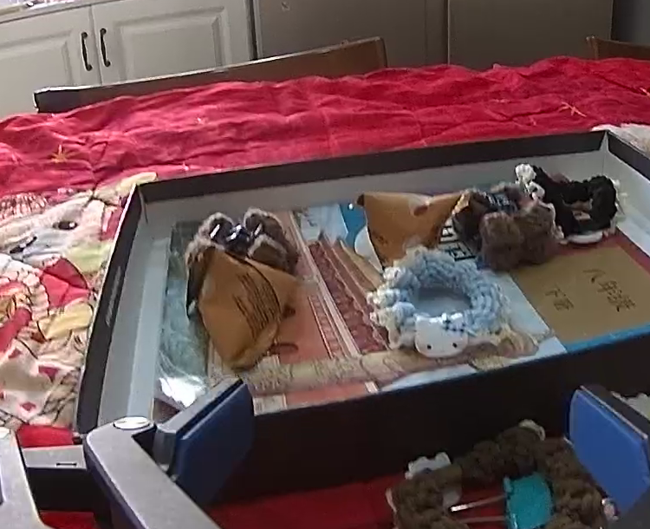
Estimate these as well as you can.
The spot at pixel x=190, y=16 sits 171.1cm from the camera.
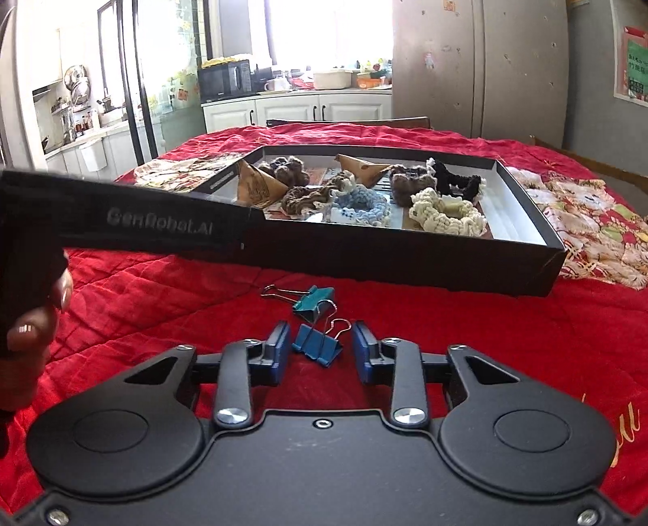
The spot at pixel x=367, y=277 sits 20.8cm from the camera.
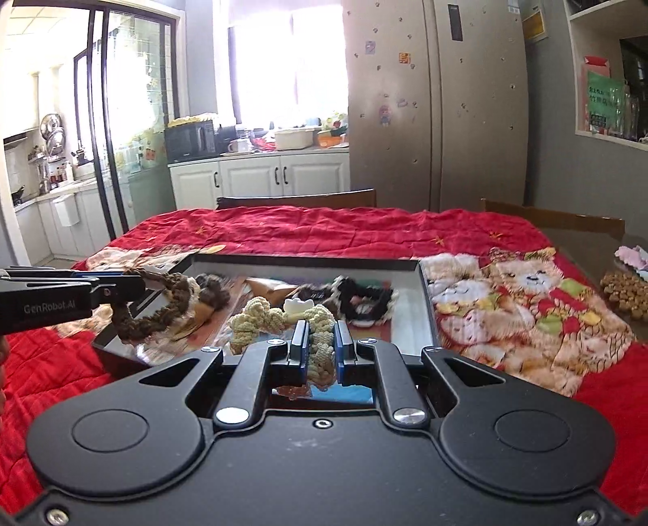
The spot at pixel x=239, y=100 sits 216.6cm from the camera.
